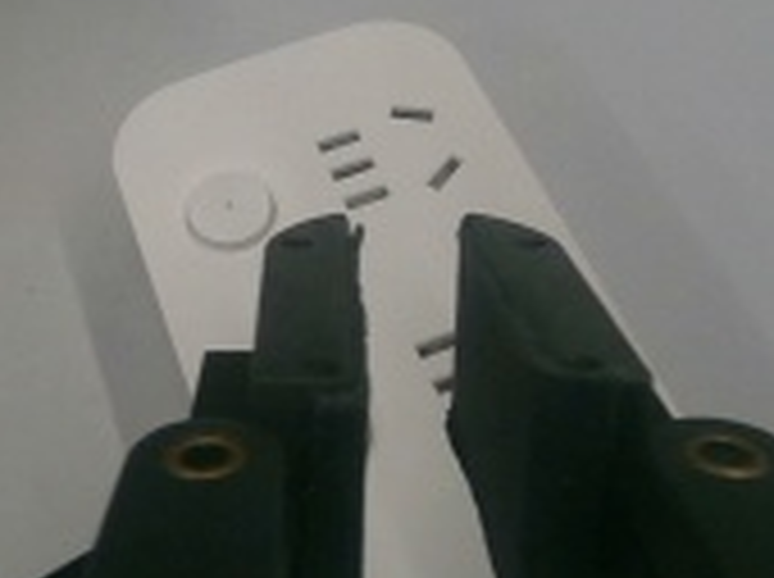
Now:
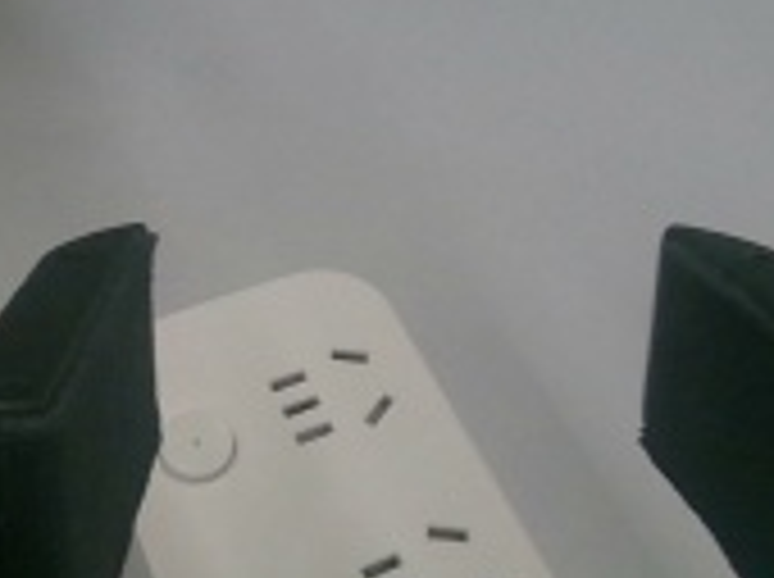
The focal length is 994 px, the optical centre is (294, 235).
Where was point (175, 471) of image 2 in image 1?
[202, 236]
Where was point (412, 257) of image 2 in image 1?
[500, 23]
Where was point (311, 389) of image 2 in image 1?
[366, 149]
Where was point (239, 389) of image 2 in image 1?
[281, 149]
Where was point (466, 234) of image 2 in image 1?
out of view
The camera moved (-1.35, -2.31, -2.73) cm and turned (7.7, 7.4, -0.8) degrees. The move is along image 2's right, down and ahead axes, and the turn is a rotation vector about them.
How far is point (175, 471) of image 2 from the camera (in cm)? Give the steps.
Same point in image 1: (202, 236)
Lens distortion: small
Corrected for the turn = (202, 236) rotated by (-7.7, -7.4, 0.8) degrees = (68, 370)
Disparity in x = 68 - 175 = -107 px
Pixels from centre = 68 - 294 = -226 px
Depth = (focal length * move right - pixels from centre * move ahead) / disparity = (994 * (-1.35) - (-226) * (-2.73)) / (-107) = (-1341.9 - 616.98) / (-107) = -1958.88 / (-107) = 18.3 cm
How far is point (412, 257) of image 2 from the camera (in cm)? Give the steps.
Same point in image 1: (500, 23)
Lens distortion: small
Corrected for the turn = (500, 23) rotated by (-7.7, -7.4, 0.8) degrees = (368, 164)
Disparity in y = 164 - 257 = -93 px
Pixels from centre = 164 - 235 = -71 px
Depth = (focal length * move down - pixels from centre * move ahead) / disparity = (994 * (-2.31) - (-71) * (-2.73)) / (-93) = (-2296.14 - 193.83) / (-93) = -2489.97 / (-93) = 26.8 cm
